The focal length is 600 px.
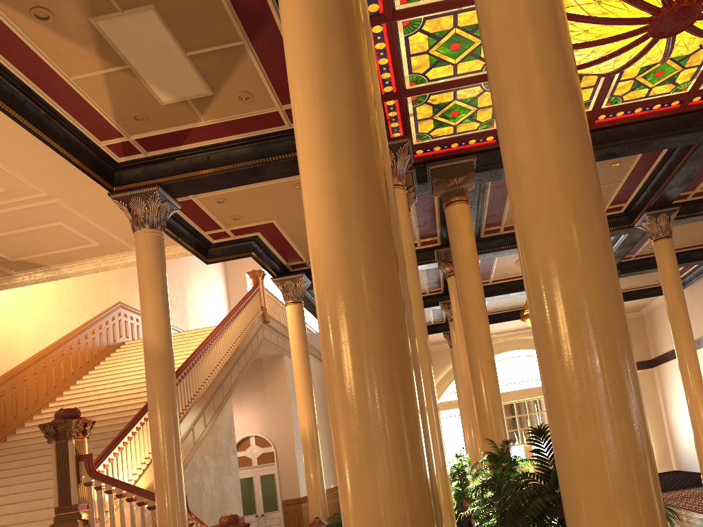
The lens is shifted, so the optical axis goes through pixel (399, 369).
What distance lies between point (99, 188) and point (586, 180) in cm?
788

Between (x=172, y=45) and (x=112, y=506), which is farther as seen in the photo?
(x=112, y=506)

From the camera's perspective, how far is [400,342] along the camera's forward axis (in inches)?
89.0

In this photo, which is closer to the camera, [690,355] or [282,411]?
[690,355]

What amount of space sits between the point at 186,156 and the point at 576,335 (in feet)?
22.0

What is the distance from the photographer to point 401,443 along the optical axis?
7.10ft

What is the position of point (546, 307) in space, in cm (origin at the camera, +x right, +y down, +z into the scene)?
(54, -23, 221)

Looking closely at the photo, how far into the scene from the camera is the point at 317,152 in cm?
233

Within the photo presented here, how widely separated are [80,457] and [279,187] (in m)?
4.51

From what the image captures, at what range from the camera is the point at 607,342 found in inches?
83.4

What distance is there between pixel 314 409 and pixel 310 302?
130 inches

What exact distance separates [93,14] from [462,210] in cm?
466

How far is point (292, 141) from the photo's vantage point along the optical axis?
736 centimetres

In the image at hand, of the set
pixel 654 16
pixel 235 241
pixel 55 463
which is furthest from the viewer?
pixel 235 241

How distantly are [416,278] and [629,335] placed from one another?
5.16m

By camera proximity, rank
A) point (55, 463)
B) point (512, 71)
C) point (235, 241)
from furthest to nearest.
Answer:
1. point (235, 241)
2. point (55, 463)
3. point (512, 71)

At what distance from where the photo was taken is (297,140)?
2426 millimetres

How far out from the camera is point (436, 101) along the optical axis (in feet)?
23.5

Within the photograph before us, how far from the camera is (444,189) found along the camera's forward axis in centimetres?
814

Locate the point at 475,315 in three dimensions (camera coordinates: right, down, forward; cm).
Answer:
(100, -71, 786)

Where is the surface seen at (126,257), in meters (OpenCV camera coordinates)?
(-4.86, -1.99, 10.60)

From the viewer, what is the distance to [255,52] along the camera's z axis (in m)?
5.88
